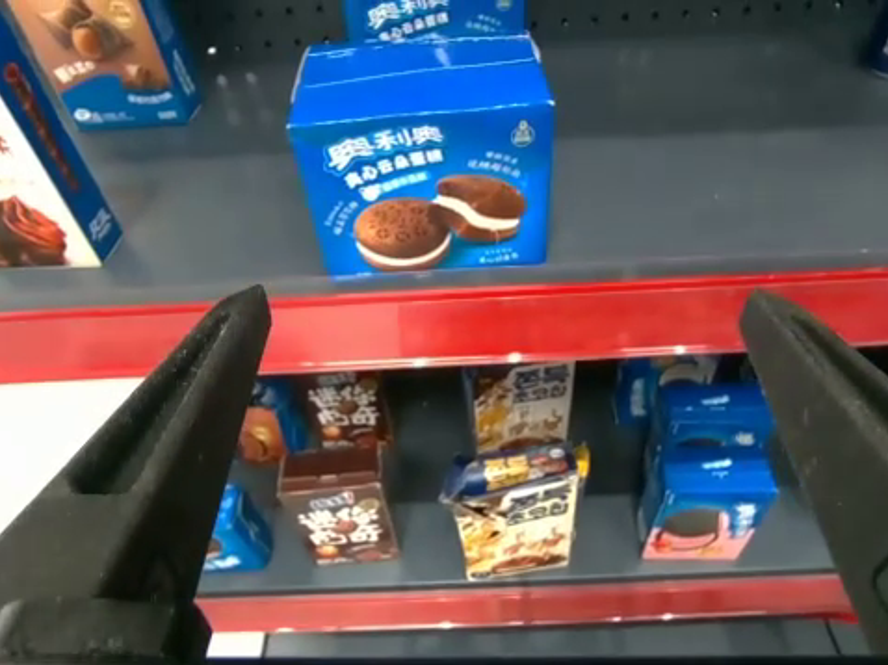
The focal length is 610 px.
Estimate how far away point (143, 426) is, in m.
0.088
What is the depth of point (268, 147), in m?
0.410
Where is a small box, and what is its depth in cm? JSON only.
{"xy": [331, 480], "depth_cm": 57.6}
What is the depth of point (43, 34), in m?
0.398
